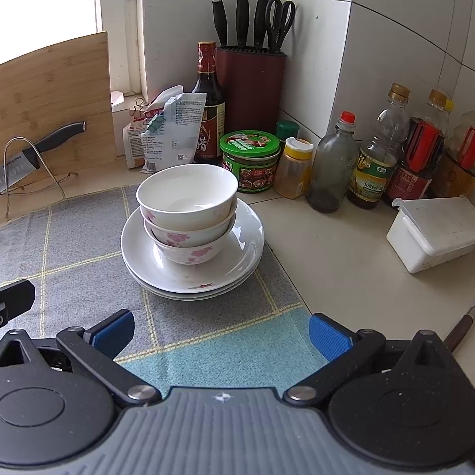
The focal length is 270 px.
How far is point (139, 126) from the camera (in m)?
0.478
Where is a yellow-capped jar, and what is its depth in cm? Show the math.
Position in the image: (296, 168)
Edge pixels: (278, 164), (310, 173)
Span in pixels = sqrt((310 - 278)^2 + (173 - 164)^2) = 33 px
Physical span: about 5.5 cm
Depth = focal length * physical span / span in pixels = 270 * 5.5 / 33 = 45.0 cm
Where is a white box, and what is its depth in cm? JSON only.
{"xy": [440, 234], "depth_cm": 31.7}
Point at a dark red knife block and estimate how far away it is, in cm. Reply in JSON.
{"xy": [250, 88], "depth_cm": 43.2}
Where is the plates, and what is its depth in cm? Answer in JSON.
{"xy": [247, 241], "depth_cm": 34.6}
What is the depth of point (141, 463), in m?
0.033
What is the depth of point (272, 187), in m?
0.483
